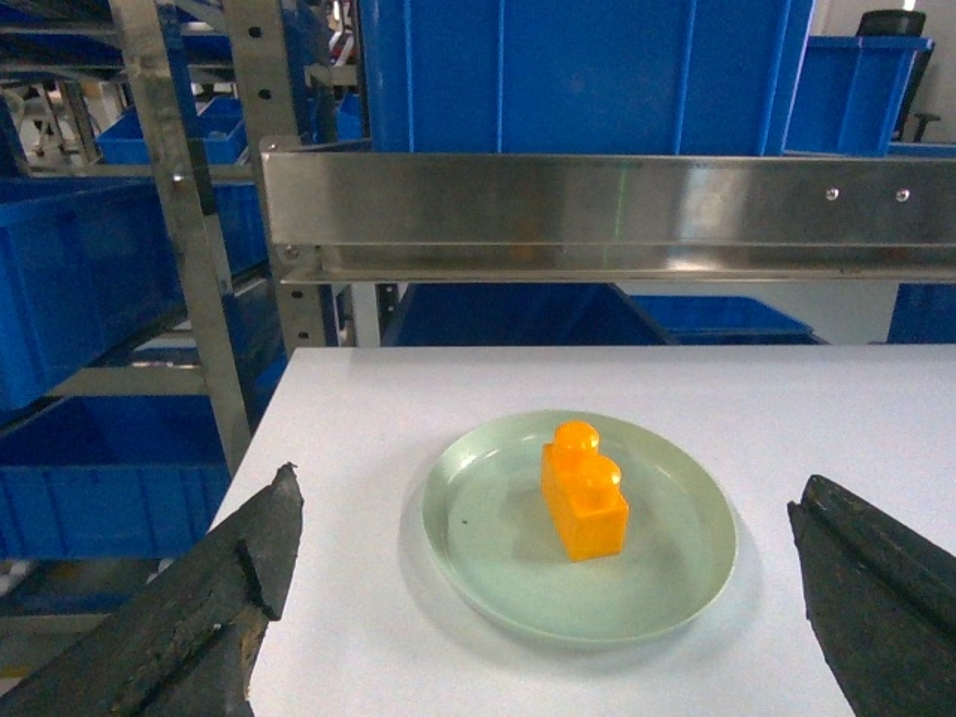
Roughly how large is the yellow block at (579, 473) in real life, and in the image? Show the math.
Physical span: about 7.7 cm
Edge pixels: (569, 422), (597, 557)
Span in pixels = sqrt((597 - 569)^2 + (557 - 422)^2) = 138 px
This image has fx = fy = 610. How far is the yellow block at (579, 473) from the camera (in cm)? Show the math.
Depth = focal length * physical span / span in pixels = 610 * 7.7 / 138 = 34.0 cm
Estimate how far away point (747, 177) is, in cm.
46.2
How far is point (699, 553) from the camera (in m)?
0.345
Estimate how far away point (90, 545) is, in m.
0.937
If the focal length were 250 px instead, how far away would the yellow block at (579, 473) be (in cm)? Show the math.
Depth = focal length * physical span / span in pixels = 250 * 7.7 / 138 = 13.9 cm
